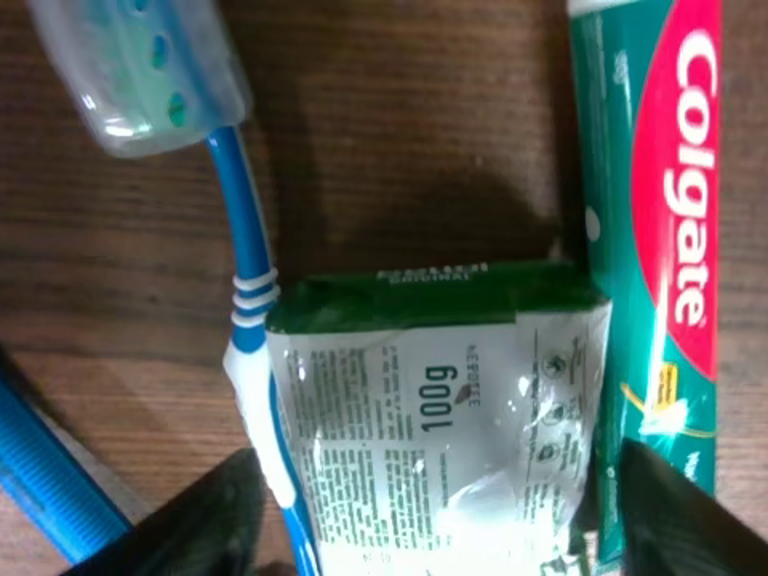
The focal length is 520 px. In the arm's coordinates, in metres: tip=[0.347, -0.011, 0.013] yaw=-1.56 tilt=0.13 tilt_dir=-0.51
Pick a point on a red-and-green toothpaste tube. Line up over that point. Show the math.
Red-and-green toothpaste tube: at (645, 40)
Where the gripper would land: (418, 476)
Gap right in the image ~ 0.033 m
Gap up in the image ~ 0.073 m
Image right, in the arm's axes = (cos(yaw), sin(yaw)) = (cos(-1.56), sin(-1.56)) = (0.011, -1.000)
Image up, in the arm's axes = (-sin(yaw), cos(yaw)) = (1.000, 0.011)
Move = gap right * image right + gap up * image up = 0.033 * (0.011, -1.000) + 0.073 * (1.000, 0.011) = (0.073, -0.032) m
New position = tip + move = (0.347, -0.011) + (0.073, -0.032) = (0.420, -0.043) m
Distance to move = sqrt(0.073**2 + (-0.032)**2) = 0.080 m
Already lined up (within 0.02 m)? 0.080 >= 0.02, so no
